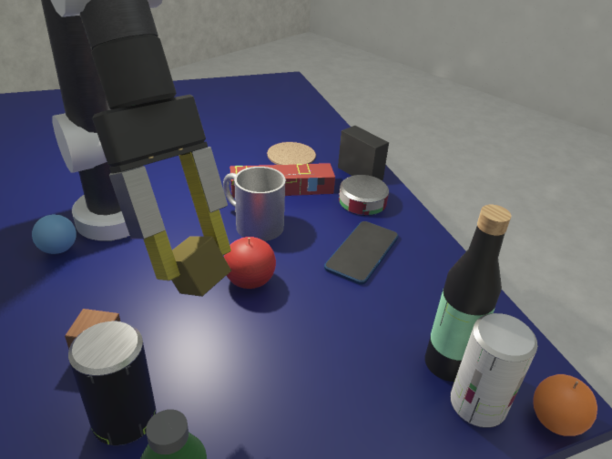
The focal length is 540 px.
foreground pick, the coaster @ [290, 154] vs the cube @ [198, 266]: cube
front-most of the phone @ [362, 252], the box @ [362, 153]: phone
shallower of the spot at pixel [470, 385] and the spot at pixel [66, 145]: spot at pixel [470, 385]
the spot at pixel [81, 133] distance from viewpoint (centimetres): 73.6
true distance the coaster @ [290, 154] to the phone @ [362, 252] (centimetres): 32.6
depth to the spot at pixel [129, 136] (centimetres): 50.5
